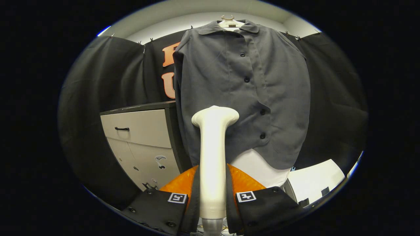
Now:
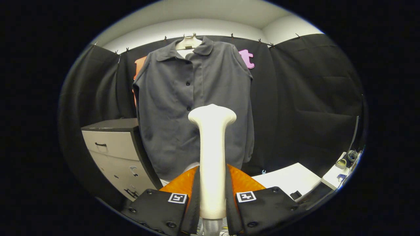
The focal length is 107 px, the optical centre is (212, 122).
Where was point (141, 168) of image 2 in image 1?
[172, 158]
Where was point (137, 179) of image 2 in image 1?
[162, 172]
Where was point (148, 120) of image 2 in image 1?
[192, 93]
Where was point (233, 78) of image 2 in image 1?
[287, 55]
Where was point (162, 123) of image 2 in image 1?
[212, 97]
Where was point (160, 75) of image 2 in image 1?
[207, 47]
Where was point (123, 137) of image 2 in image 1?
[154, 117]
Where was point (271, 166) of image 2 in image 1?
[301, 163]
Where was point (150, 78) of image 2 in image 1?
[193, 49]
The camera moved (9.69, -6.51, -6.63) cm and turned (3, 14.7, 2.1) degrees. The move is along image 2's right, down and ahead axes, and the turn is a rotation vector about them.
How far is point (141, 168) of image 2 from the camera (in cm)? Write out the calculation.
Same point in image 1: (172, 158)
Lens distortion: too large to triangulate
Depth ~ 37.3 cm
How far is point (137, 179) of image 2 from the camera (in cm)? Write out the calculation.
Same point in image 1: (162, 172)
Lens distortion: too large to triangulate
Depth ~ 39.5 cm
